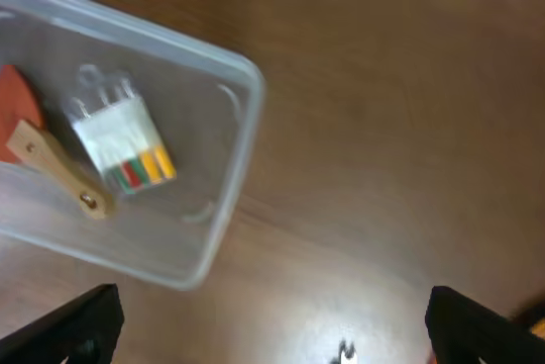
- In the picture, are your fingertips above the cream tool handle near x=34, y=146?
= no
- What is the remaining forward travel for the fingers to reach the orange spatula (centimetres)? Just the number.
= 24
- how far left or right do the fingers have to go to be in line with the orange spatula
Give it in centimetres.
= left: 27
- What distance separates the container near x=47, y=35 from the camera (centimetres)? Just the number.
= 33
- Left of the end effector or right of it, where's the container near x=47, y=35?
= left
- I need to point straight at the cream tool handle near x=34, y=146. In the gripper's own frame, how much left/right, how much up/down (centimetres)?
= left: 24, down: 3
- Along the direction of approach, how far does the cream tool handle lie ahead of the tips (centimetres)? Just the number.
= 24
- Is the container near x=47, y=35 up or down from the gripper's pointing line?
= up
